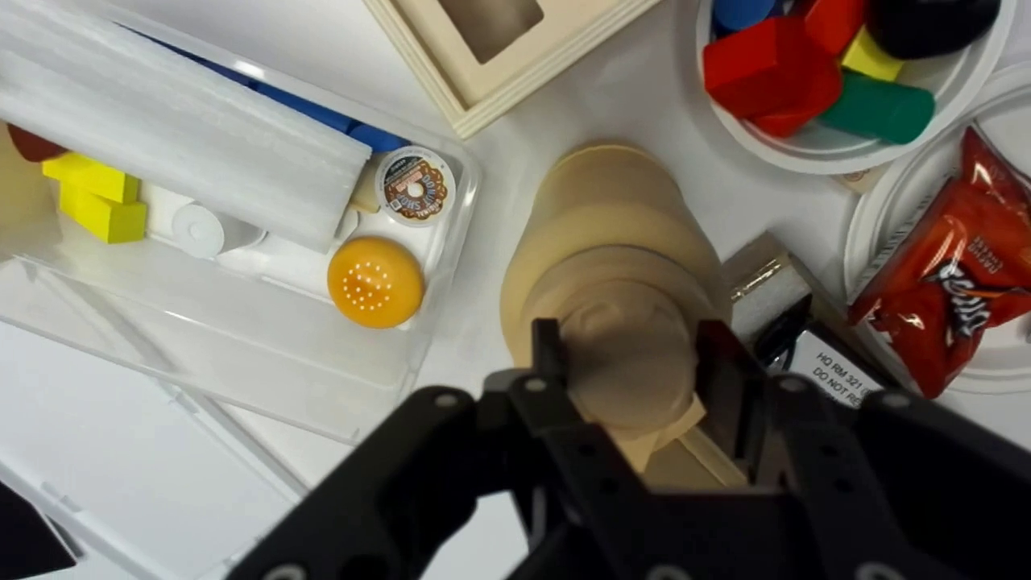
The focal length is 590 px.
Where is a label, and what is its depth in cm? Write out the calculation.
Position in the image: (413, 176)
Endpoints: (383, 160), (445, 208)
Size in pixels = sqrt((445 - 383)^2 + (208 - 160)^2) = 78 px
True size: about 4.9 cm
Distance = focal length * true size / size in pixels = 590 * 4.9 / 78 = 37.1 cm
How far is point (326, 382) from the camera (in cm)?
40.8
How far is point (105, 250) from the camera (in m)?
0.450
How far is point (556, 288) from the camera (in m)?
0.185
